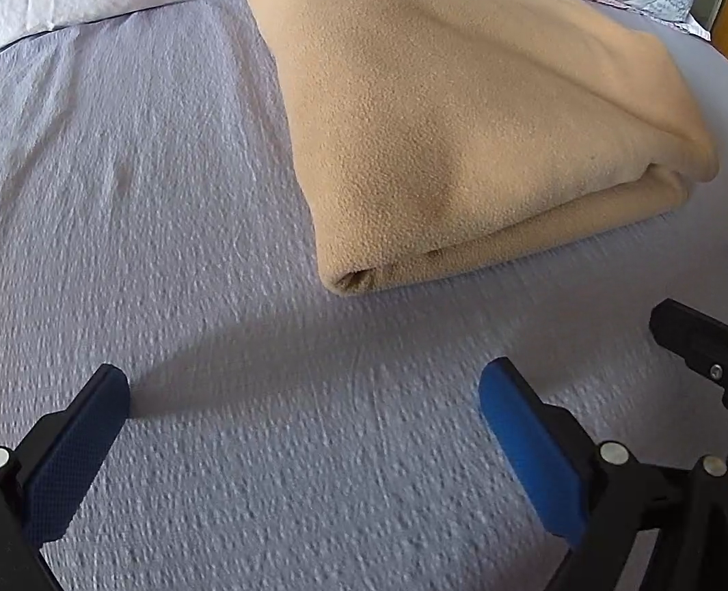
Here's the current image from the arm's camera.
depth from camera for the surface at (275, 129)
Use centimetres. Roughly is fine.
18

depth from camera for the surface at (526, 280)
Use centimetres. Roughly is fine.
15

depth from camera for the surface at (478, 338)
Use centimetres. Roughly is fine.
14

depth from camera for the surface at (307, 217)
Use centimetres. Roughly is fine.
16

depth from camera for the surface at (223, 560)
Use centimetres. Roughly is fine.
9

